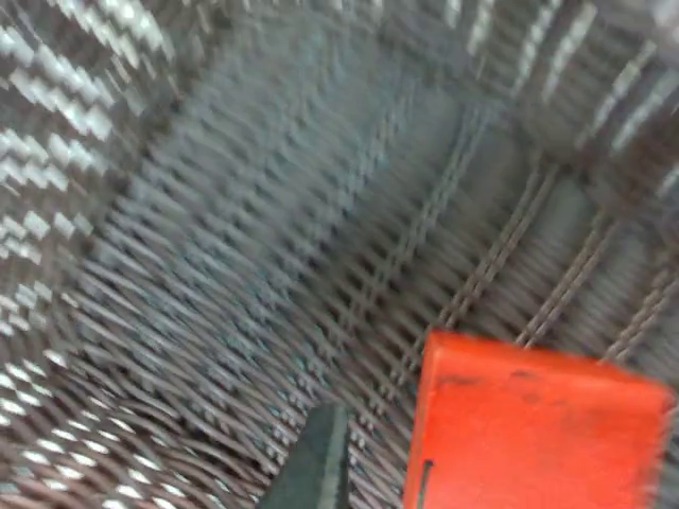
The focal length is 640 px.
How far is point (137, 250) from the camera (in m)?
0.198
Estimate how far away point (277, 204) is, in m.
0.194
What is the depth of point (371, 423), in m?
0.193
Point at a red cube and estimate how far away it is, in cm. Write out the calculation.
Pixel: (532, 428)
Edges: (414, 418), (661, 455)
Apparent size = √((661 - 414)² + (455 - 418)²) = 250 px
Physical size ≈ 5.2 cm
Distance from the camera = focal length · physical size / apparent size = 640 · 5.2 / 250 = 13.3 cm
